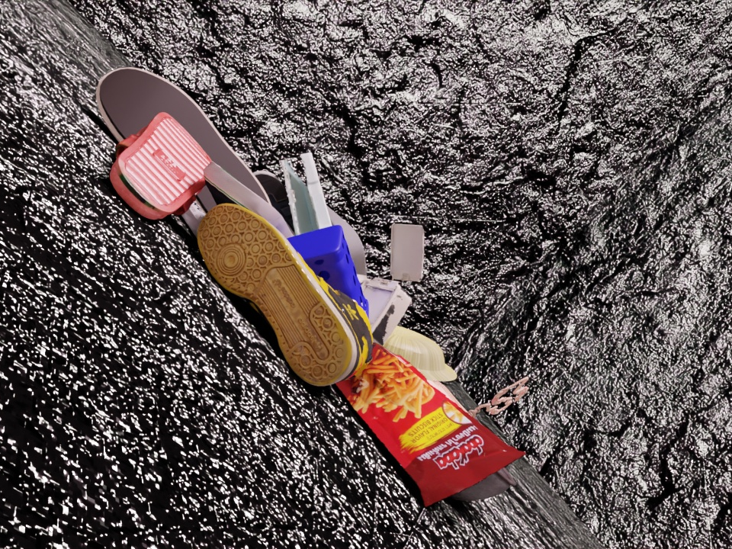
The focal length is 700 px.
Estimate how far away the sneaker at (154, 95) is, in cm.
98.9
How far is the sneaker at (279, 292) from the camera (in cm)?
76.2
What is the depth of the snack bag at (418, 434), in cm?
78.0
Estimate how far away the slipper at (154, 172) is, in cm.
78.8
